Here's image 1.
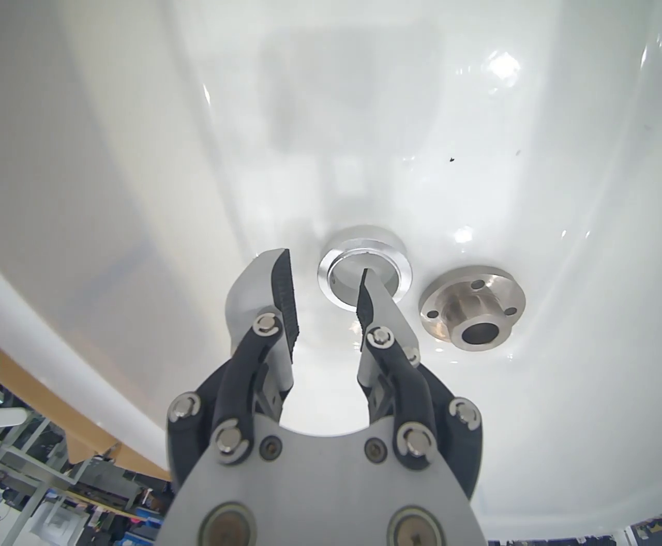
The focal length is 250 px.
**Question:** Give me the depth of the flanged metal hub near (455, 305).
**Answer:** 0.132 metres

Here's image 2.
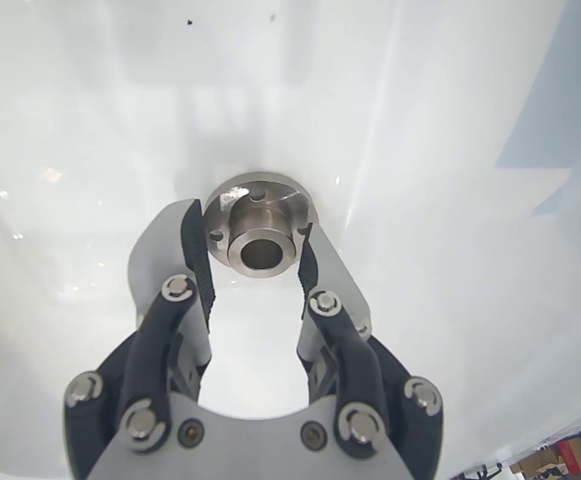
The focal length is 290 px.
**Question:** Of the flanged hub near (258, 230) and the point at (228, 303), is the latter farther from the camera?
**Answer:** yes

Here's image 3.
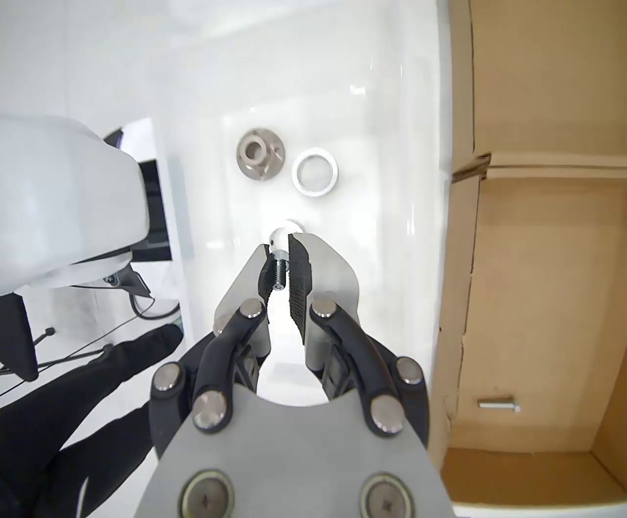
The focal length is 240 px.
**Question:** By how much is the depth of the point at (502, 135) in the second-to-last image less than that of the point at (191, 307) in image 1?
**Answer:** 0.053 metres

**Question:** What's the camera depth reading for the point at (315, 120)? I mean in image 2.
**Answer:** 0.116 metres

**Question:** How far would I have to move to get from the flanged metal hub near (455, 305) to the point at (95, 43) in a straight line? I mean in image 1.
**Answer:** 0.209 metres

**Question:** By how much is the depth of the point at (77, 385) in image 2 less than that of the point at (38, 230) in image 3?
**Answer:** 0.172 metres

